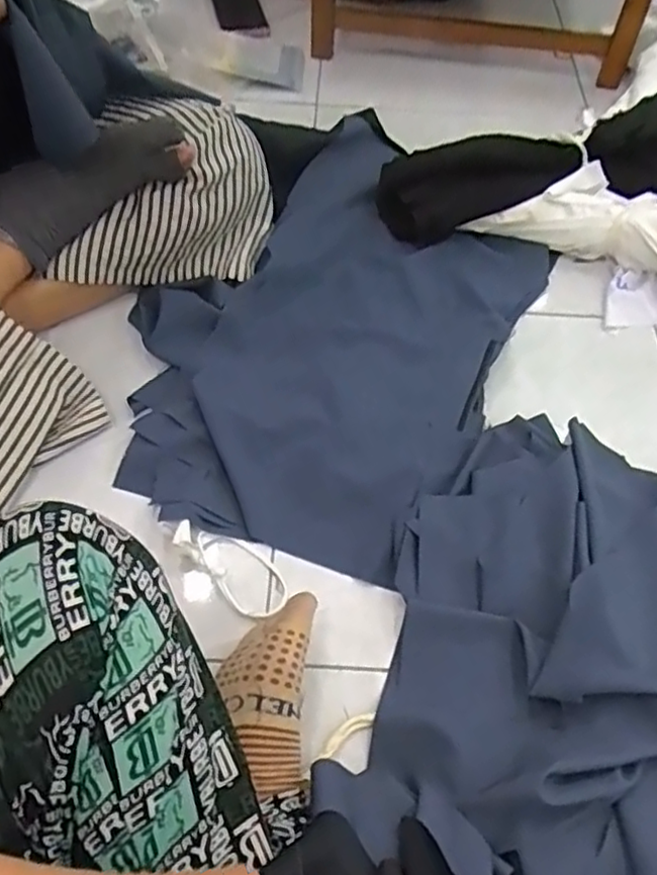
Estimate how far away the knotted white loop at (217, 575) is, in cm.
56.7
